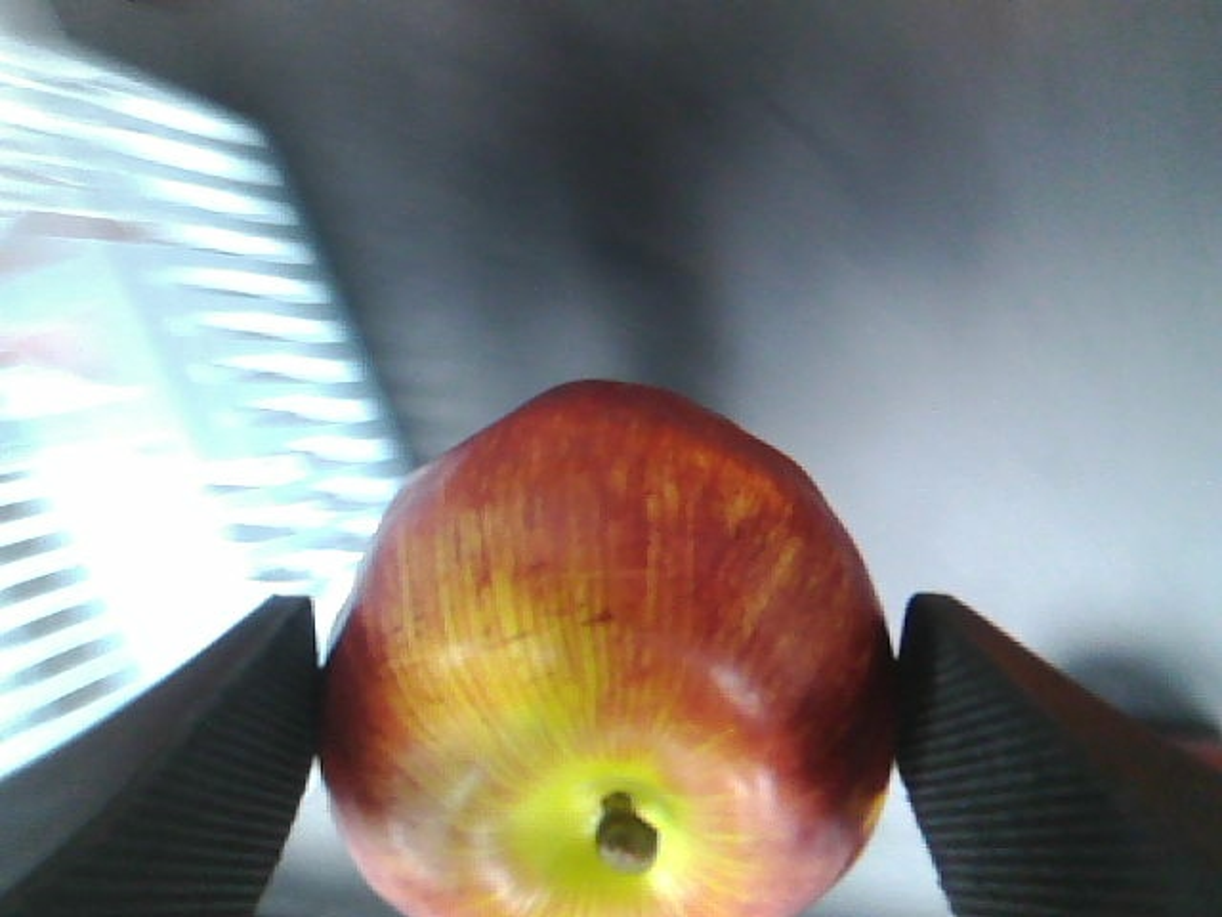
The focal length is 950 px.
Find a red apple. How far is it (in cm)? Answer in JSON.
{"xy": [608, 698], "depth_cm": 9.1}
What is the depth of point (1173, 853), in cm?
6.9
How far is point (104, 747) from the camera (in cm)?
8.6
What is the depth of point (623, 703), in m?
0.091
